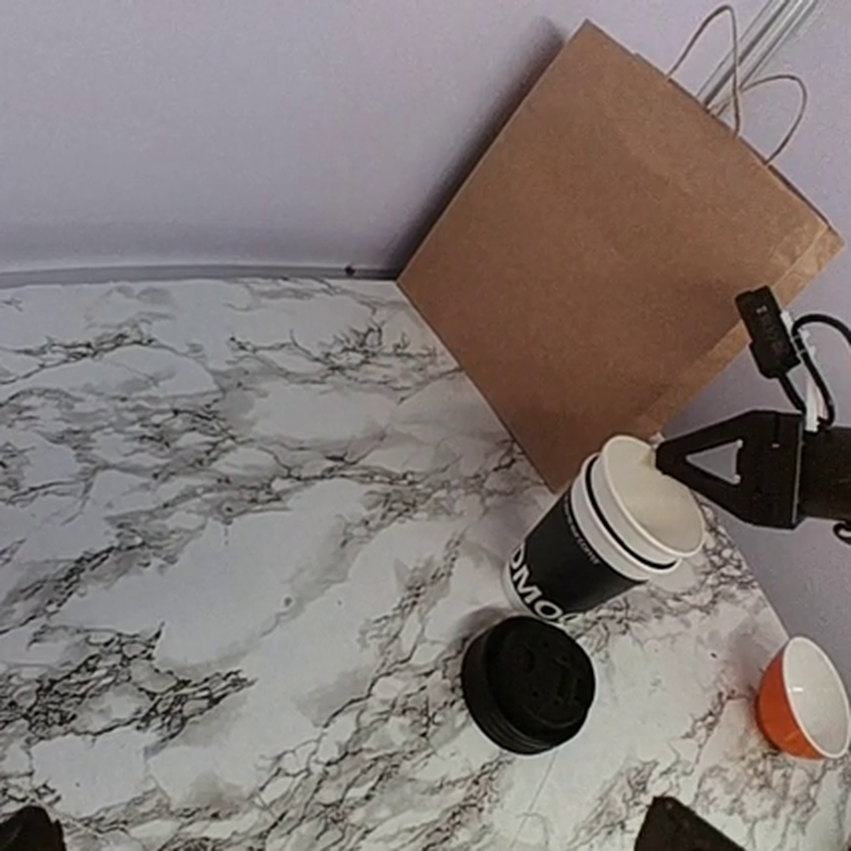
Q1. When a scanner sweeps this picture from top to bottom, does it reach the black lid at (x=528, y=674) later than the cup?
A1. Yes.

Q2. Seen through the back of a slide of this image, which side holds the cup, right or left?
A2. Left.

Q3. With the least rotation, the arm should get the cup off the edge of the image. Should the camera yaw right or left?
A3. Left.

